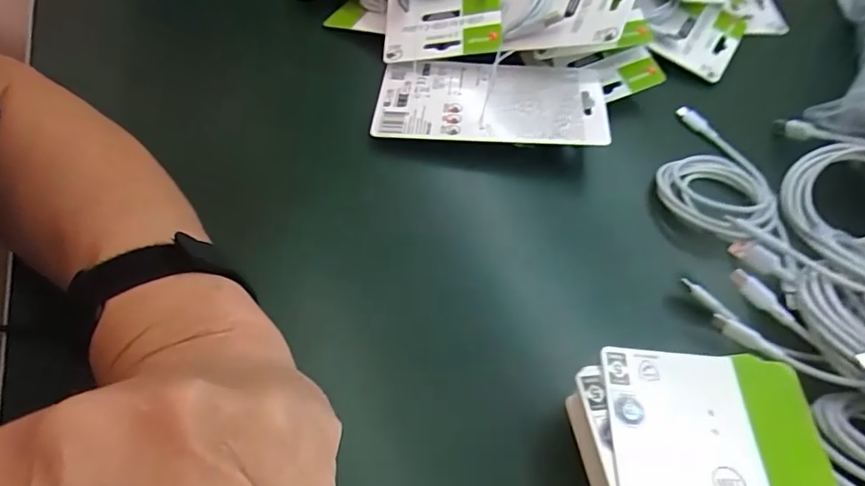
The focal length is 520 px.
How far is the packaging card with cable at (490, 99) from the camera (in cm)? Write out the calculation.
Endpoints: (378, 97), (607, 108)
Actual size ~ 18.6 cm
Apparent size = sqrt((607 - 378)**2 + (108 - 97)**2) = 229 px
Depth = focal length * actual size / apparent size = 520 * 18.6 / 229 = 42.2 cm
